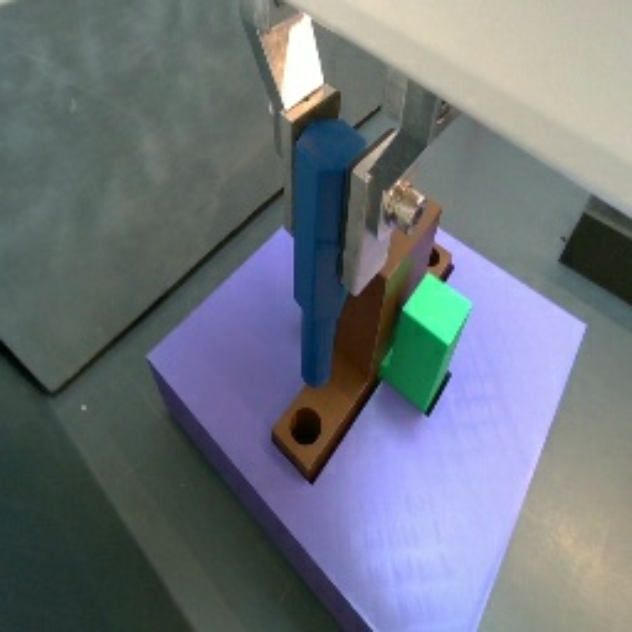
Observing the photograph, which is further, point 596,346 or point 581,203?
point 581,203

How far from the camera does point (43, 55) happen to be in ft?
1.01

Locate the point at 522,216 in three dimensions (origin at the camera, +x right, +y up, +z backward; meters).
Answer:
(0.242, 0.087, -0.435)

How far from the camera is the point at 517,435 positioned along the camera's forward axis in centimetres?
24.2

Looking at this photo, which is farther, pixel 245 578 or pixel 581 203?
pixel 581 203

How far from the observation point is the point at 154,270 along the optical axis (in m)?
0.35

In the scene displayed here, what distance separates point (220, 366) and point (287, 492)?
81 mm

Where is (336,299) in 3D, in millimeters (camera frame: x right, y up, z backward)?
(11, 6, -151)

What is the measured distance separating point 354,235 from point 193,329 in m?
0.19

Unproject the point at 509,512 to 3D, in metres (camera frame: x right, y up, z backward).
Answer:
(0.115, -0.083, -0.219)

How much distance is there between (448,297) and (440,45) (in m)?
0.17

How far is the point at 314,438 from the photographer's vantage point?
0.26 metres

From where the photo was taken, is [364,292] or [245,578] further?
[245,578]

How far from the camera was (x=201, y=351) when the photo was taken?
270 millimetres

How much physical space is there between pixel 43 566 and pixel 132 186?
0.845 feet

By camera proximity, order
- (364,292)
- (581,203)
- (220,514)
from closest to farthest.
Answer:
(364,292) → (220,514) → (581,203)

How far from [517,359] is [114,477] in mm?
296

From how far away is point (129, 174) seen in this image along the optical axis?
345 mm

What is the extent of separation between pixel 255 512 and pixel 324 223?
6.95 inches

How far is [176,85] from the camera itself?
0.37 meters

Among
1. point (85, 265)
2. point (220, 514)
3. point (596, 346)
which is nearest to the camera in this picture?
point (220, 514)

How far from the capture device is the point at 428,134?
9.7 centimetres

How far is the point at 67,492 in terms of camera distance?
0.22 meters
